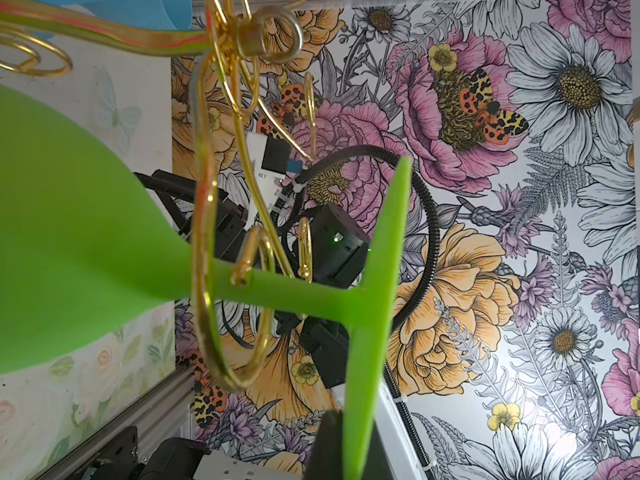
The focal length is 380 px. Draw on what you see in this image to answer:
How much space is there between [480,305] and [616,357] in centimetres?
29.2

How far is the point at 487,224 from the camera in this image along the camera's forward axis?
0.76 metres

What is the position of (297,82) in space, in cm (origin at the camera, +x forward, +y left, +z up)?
(79.8, 4.5, 31.7)

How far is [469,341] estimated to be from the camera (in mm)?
776

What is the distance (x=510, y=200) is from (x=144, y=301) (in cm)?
79.8

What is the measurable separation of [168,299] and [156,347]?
26.48 inches

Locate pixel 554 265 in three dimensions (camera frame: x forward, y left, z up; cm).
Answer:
(74.8, -48.7, -4.8)

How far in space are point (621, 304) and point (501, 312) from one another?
245 millimetres

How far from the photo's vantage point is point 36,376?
45.5cm

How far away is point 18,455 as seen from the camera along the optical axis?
0.44 metres

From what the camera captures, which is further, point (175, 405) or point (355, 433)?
point (175, 405)

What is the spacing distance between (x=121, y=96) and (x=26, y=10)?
520 millimetres

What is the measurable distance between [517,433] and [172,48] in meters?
0.89

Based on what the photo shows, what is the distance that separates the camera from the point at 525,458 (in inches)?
30.35

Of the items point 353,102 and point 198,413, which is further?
point 198,413

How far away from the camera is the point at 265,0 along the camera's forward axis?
2.557 feet

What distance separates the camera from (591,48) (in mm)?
719

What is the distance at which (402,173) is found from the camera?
0.09 metres

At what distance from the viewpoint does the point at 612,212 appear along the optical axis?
2.390 ft

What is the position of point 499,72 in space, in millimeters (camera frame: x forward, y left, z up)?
(745, -377, 329)
